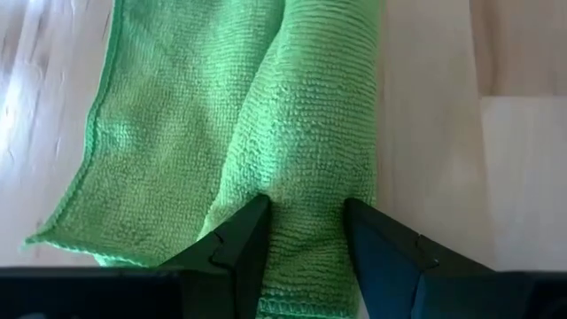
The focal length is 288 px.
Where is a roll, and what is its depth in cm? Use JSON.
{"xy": [309, 106], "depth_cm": 10.3}
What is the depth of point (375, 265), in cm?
7.9
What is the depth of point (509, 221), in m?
0.101
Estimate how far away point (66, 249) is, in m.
0.112
